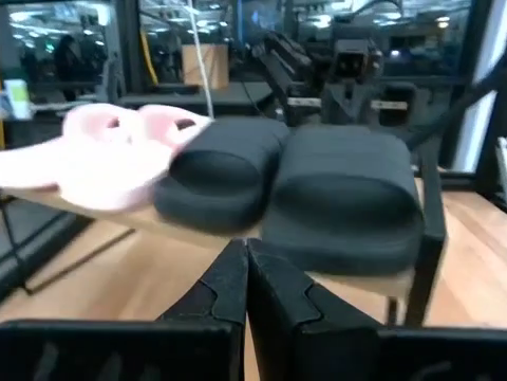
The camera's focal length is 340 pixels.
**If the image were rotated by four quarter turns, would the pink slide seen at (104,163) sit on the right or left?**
left

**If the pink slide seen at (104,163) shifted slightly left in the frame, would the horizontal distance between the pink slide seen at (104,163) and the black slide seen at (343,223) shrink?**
no

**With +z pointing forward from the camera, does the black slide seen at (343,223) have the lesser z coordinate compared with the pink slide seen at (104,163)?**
yes

